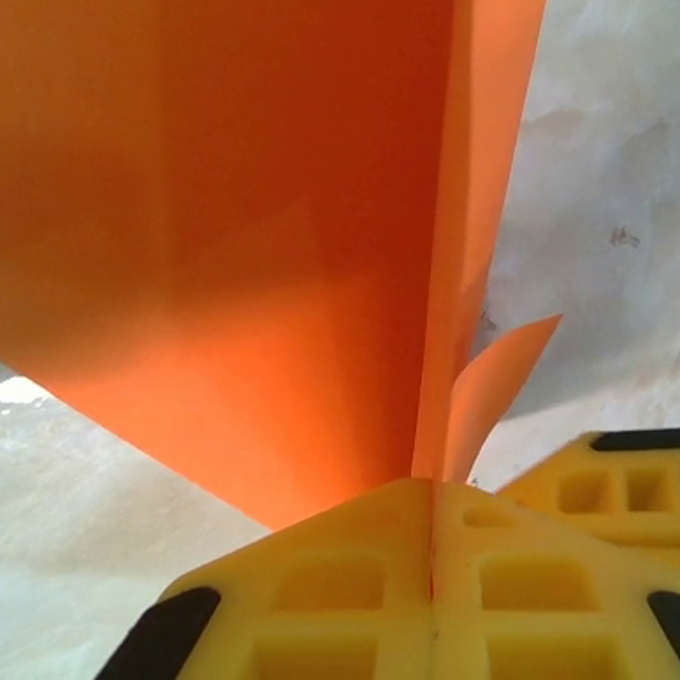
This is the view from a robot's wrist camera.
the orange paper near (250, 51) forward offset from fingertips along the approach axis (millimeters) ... 31
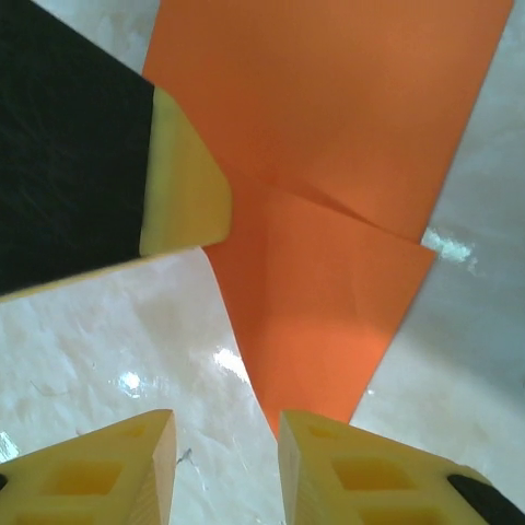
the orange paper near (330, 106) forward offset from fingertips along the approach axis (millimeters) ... 79
